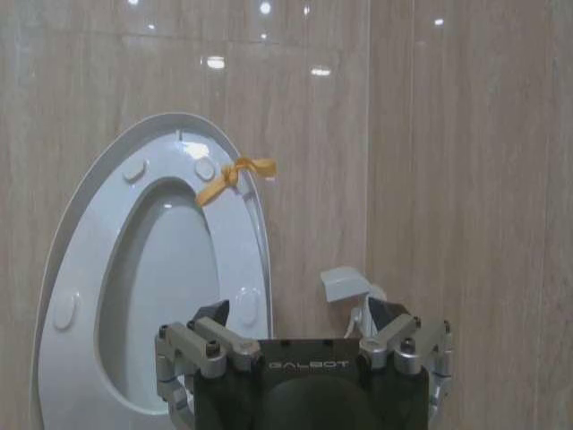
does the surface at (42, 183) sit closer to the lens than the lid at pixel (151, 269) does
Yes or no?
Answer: no
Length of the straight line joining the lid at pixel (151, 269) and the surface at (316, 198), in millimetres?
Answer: 461 millimeters
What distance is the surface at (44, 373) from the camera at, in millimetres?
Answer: 450 millimeters
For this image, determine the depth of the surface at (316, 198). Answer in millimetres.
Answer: 831 millimeters
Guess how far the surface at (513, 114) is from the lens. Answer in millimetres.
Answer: 355 millimeters
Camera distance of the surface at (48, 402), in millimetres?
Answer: 453 millimeters
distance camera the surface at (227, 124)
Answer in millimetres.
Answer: 802 millimeters
